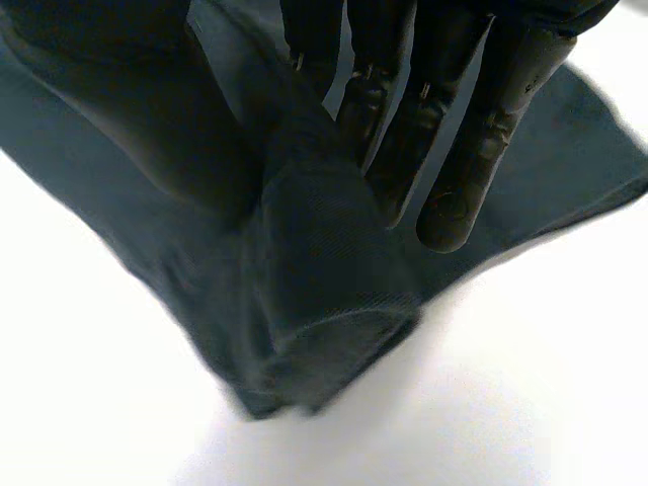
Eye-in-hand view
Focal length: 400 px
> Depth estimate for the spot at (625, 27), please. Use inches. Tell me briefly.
From the lens, the spot at (625, 27) is about 19.4 inches away.
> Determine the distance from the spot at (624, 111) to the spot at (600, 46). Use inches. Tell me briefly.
The real-world distance between the spot at (624, 111) and the spot at (600, 46) is approximately 5.0 inches.
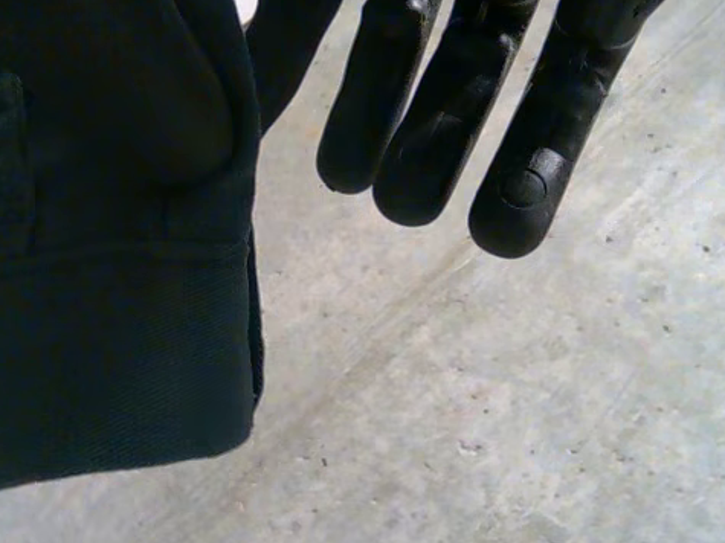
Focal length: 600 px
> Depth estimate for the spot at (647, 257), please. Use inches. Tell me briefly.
From the lens, the spot at (647, 257) is about 30.7 inches away.
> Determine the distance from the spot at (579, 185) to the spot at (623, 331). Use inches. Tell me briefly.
The real-world distance between the spot at (579, 185) and the spot at (623, 331) is approximately 8.1 inches.
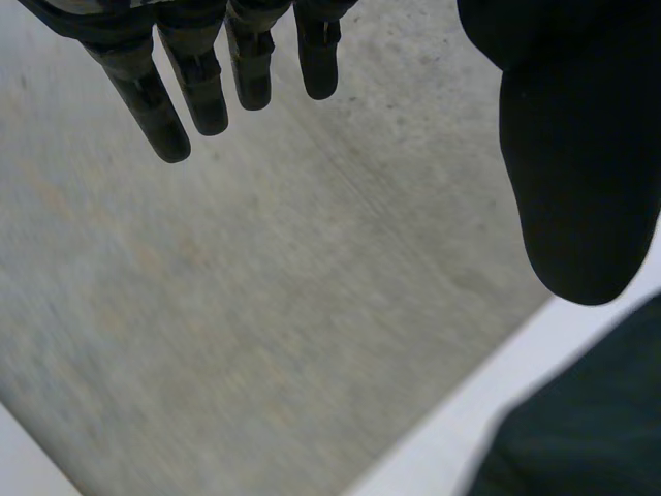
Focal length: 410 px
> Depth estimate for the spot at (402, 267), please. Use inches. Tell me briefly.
From the lens, the spot at (402, 267) is about 23.6 inches away.
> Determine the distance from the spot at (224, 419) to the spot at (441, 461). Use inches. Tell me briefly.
The real-world distance between the spot at (224, 419) and the spot at (441, 461) is approximately 11.7 inches.
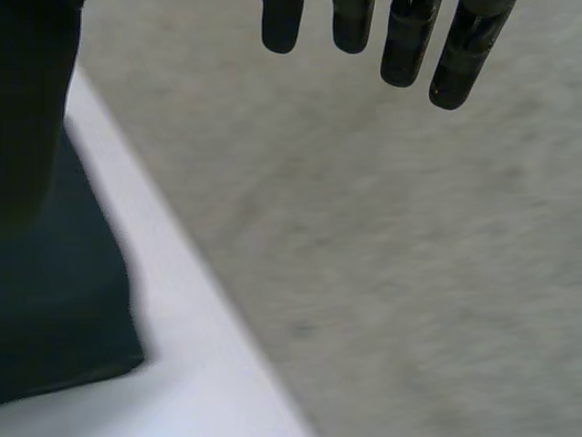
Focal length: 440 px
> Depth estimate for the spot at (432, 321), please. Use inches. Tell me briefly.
From the lens, the spot at (432, 321) is about 21.8 inches away.
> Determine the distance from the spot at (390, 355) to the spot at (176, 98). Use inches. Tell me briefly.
The real-world distance between the spot at (390, 355) and the spot at (176, 98) is approximately 19.0 inches.
